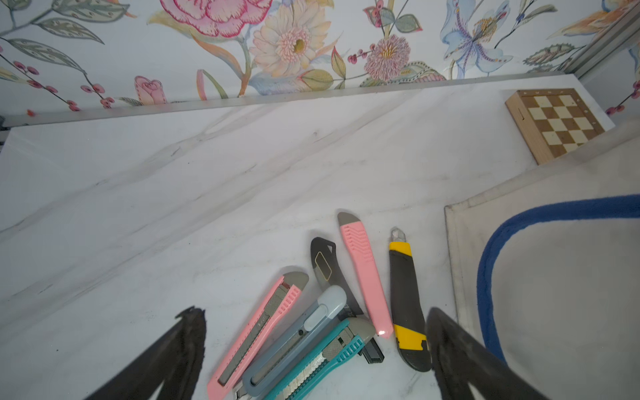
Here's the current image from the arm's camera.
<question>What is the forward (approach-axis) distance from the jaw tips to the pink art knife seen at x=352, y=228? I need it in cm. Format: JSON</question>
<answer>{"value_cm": 20.6}</answer>
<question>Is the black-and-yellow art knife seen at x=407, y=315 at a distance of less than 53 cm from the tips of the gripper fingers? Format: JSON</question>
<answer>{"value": true}</answer>
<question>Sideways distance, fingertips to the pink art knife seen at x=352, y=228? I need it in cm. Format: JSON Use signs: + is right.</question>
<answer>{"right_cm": 5.1}</answer>
